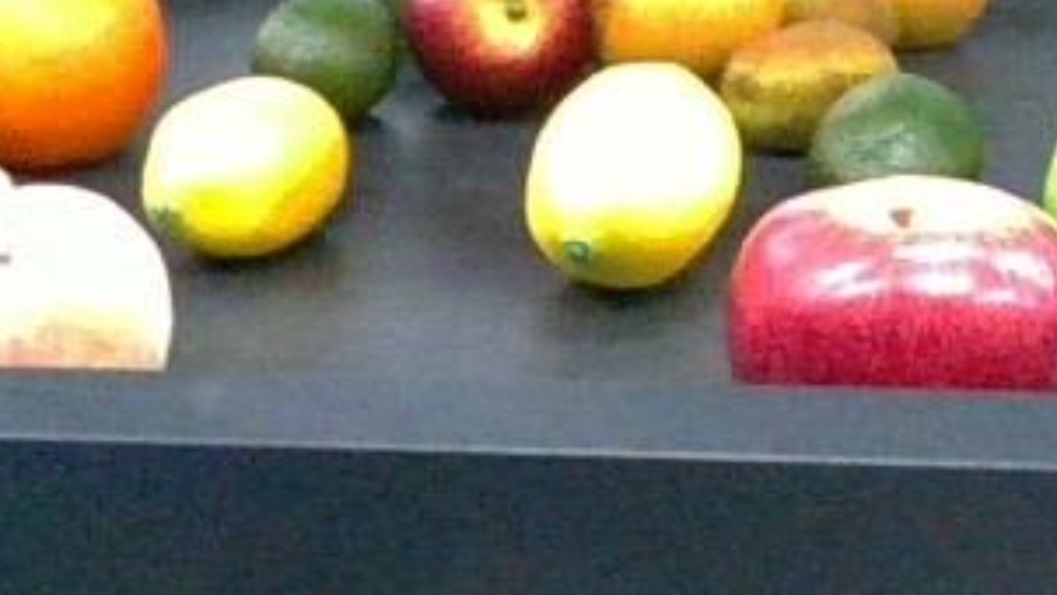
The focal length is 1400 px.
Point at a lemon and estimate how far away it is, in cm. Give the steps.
Pixel: (246, 166)
Edge pixels: (145, 166), (348, 166)
Size in pixels = 348 − 145 = 203 px
Actual size ≈ 6.7 cm
Depth = focal length × actual size / size in pixels = 1400 × 6.7 / 203 = 46.2 cm
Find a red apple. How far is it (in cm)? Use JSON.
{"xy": [915, 281], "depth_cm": 29.3}
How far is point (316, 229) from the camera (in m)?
0.488
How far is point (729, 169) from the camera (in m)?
0.441
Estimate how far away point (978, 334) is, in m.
0.290
